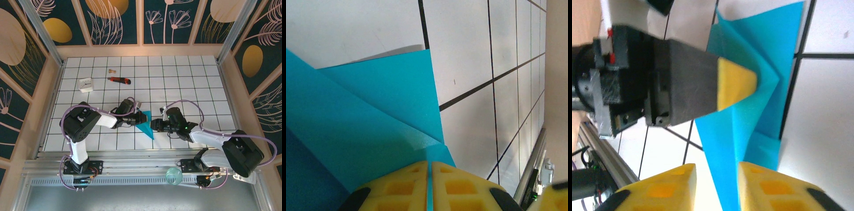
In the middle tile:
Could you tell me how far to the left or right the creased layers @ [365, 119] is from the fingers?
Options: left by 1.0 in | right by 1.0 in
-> left by 1.0 in
